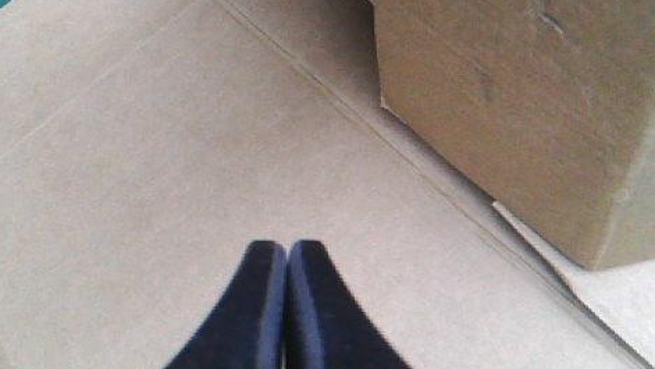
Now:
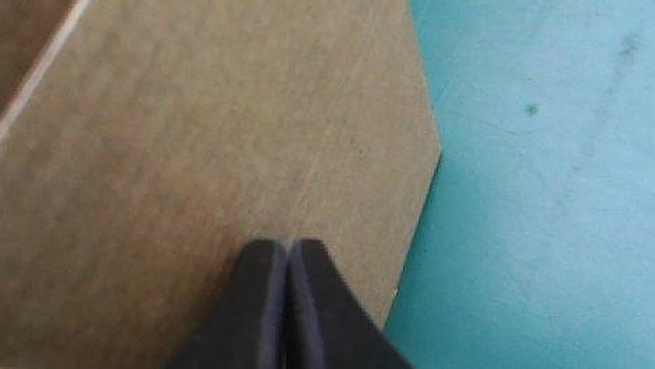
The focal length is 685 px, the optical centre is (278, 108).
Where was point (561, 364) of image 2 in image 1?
out of view
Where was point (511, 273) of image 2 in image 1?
out of view
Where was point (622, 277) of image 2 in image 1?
out of view
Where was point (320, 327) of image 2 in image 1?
on the gripper
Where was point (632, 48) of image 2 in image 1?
out of view
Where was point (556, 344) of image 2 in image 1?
out of view
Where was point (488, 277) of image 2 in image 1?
out of view
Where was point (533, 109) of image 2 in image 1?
out of view
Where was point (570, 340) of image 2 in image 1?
out of view
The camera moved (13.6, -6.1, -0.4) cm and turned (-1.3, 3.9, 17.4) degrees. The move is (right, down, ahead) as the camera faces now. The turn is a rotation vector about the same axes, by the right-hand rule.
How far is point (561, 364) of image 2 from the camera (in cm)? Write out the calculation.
In image 1: out of view, so can't triangulate
Estimated depth ≈ 21.3 cm
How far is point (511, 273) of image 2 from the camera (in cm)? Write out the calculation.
In image 1: out of view, so can't triangulate
Estimated depth ≈ 22.6 cm
